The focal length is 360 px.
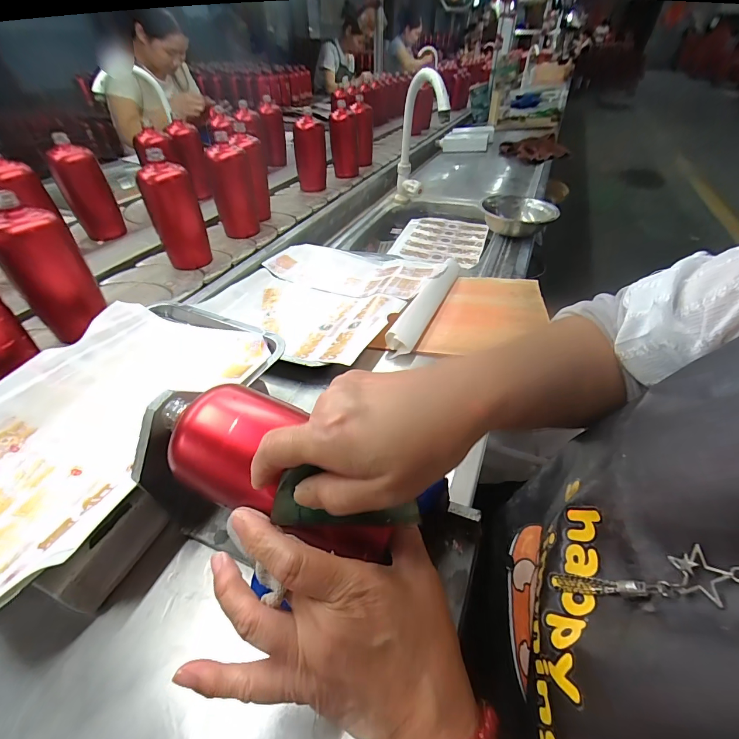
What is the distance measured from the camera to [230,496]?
0.788ft

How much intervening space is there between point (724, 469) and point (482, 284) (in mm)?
522

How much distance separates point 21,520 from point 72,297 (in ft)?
1.068

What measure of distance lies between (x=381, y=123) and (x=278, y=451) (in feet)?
5.838

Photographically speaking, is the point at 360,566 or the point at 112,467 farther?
the point at 112,467

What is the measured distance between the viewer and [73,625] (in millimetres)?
280

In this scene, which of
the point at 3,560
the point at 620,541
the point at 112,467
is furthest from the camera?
the point at 112,467

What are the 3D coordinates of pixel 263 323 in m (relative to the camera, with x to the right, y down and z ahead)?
(-0.168, -0.074, 0.573)

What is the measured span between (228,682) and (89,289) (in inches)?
21.01

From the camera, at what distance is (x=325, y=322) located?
567 millimetres

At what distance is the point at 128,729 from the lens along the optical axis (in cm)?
23.7

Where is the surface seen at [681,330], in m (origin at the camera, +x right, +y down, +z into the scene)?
(0.194, -0.025, 0.224)

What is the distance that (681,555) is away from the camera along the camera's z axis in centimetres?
15.8

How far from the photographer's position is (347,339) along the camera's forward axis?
49.4 cm

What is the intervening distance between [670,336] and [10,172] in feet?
3.128

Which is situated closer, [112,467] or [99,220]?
[112,467]

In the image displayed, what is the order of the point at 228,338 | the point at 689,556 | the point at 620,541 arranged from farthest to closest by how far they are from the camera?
the point at 228,338 → the point at 620,541 → the point at 689,556

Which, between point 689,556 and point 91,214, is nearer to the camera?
point 689,556

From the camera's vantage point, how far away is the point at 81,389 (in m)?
0.414

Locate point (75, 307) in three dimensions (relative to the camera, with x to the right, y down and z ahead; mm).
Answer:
(-412, -86, 504)

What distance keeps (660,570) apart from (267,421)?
0.782 ft

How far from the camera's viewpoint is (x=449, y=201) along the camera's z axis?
40.61 inches

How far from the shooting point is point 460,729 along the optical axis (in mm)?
173
